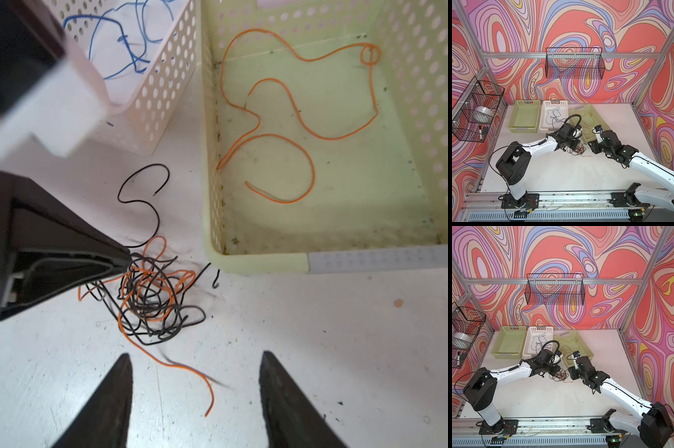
What forward distance along the tool axis separates the fingertips from the white basket near (162, 97)?
A: 772 mm B: 435 mm C: 245 mm
Answer: C
left or right for the white basket near (162, 97)
A: right B: left
Answer: B
up or down in the cam view to aim at the white basket near (162, 97)
A: down B: up
Answer: B
